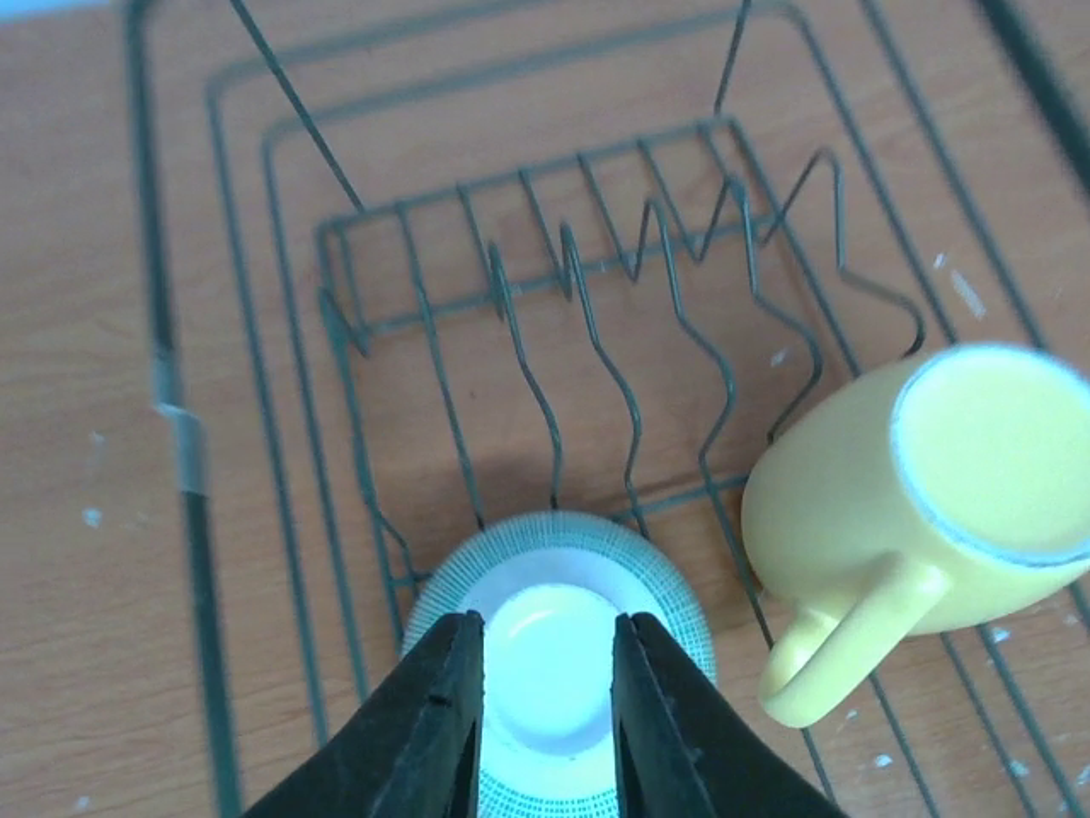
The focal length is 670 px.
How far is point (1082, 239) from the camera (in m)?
0.30
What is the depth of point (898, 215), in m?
0.31
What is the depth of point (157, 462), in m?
0.28
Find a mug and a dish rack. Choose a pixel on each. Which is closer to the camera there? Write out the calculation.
Mug: pixel (922, 506), depth: about 15.2 cm
Dish rack: pixel (724, 242), depth: about 30.7 cm
Comparison: 15.2 < 30.7
Closer: mug
